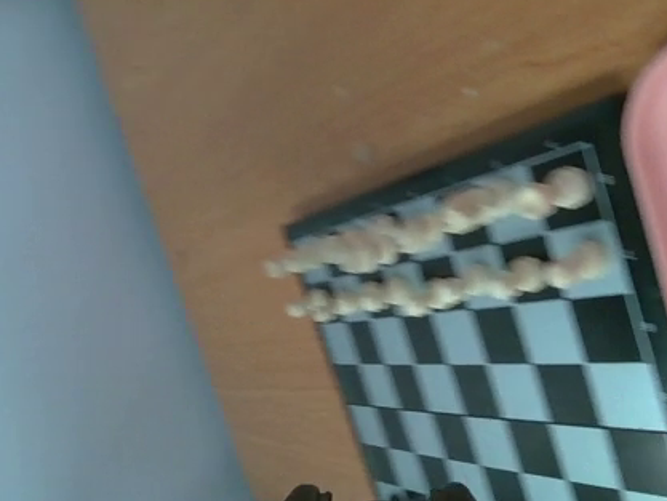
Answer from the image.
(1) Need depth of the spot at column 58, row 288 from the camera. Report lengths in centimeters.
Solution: 74.3 cm
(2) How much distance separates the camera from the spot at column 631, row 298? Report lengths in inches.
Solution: 9.9 in
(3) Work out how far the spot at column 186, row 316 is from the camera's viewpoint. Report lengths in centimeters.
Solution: 80.6 cm
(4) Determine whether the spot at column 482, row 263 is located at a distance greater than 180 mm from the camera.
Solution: yes
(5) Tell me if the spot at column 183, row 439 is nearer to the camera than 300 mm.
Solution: no
